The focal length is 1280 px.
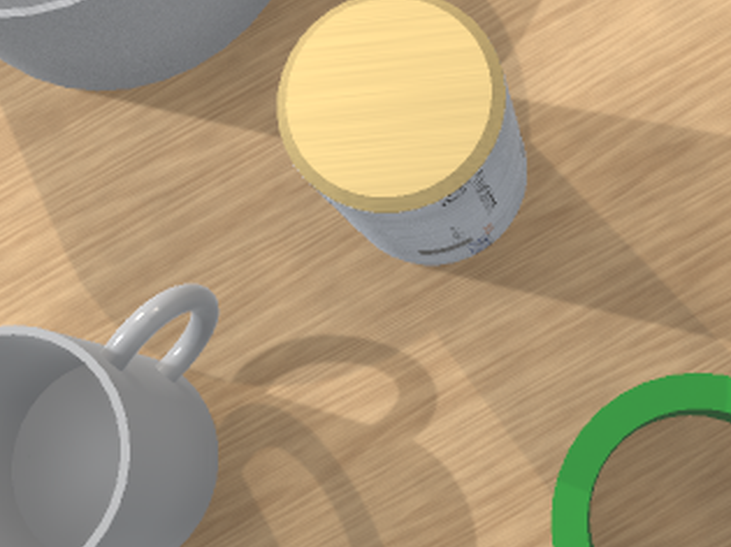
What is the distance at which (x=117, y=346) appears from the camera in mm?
433

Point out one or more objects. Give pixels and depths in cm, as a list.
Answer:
- mug (47, 453): 51.4 cm

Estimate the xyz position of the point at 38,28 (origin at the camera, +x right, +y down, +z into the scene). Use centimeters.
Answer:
(-11.7, -8.8, 45.9)

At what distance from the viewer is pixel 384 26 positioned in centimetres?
40.3

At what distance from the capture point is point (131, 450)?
16.37 inches

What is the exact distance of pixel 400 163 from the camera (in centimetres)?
39.5

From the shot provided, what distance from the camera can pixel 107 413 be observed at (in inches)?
20.17

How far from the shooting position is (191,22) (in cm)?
49.5

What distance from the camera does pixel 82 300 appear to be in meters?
0.526

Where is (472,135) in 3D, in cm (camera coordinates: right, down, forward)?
(3.3, -4.3, 39.2)

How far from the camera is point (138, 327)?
0.433 m
